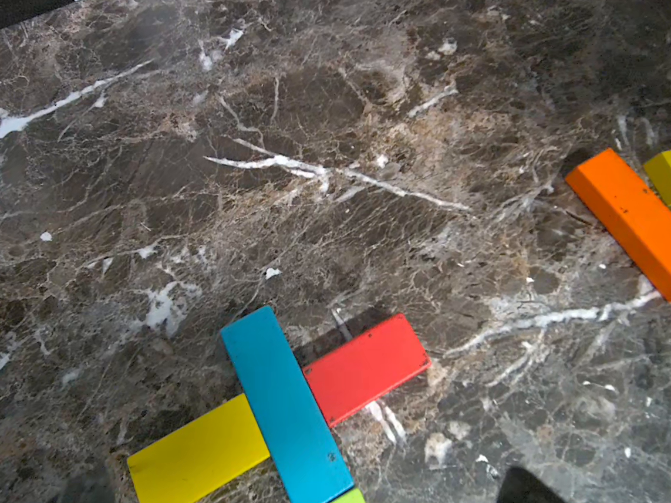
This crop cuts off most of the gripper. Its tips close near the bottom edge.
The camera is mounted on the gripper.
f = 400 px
- how far is the blue stem block at <285, 408> away from the gripper tips
[millimeters] Tell me briefly.
- Close to 95 mm.
- How much left-right adjustment before the fingers are lined up with the yellow crossbar block at <197, 457> (millimeters)? Tell me briefly.
- Probably 46 mm to the left.
- What's the camera's distance to the yellow crossbar block at <197, 457> (millimeters)? Tell me briefly.
- It's about 182 mm away.
